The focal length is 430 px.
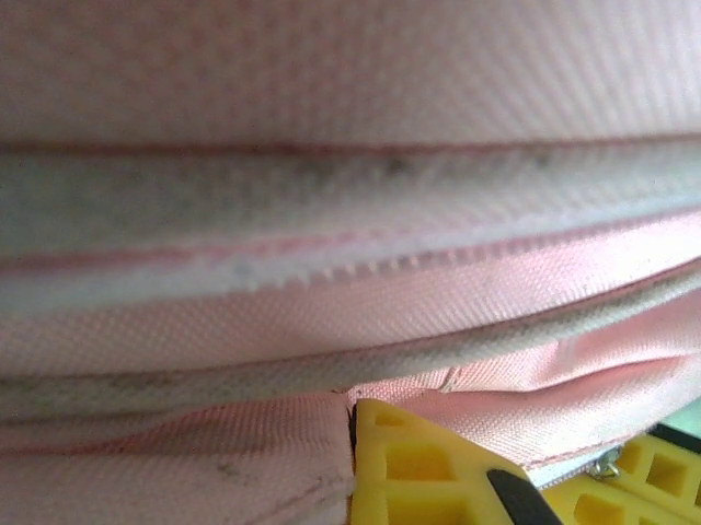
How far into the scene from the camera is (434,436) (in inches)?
2.89

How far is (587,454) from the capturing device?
12.4cm

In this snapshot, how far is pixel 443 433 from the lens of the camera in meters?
0.075

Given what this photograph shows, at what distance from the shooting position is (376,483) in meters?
0.061

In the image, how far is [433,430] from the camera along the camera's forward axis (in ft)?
0.249

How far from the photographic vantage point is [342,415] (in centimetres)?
8.0

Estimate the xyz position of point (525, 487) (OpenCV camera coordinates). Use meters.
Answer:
(0.025, 0.031, 0.060)

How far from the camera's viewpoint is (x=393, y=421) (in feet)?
0.262

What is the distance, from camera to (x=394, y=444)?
7.2 cm

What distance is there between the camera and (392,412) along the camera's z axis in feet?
0.275
